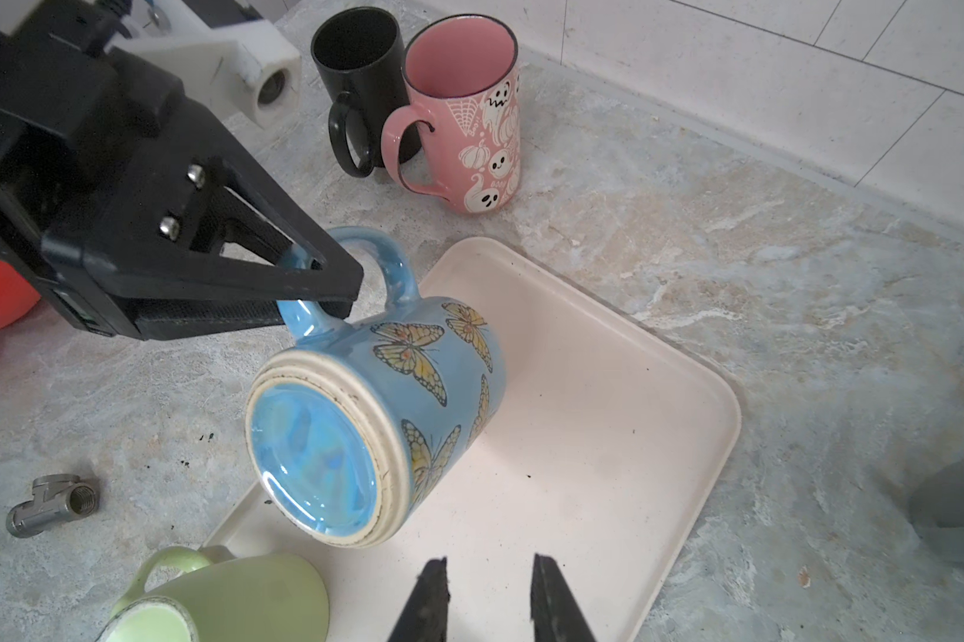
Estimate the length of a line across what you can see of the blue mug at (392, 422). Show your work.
True size ≈ 8.0 cm
Endpoints: (295, 342), (449, 470)
Apparent size = √((449 − 295)² + (470 − 342)²) = 200 px
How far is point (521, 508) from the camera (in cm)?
28.7
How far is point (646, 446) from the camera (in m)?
0.293
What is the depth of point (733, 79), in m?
0.381
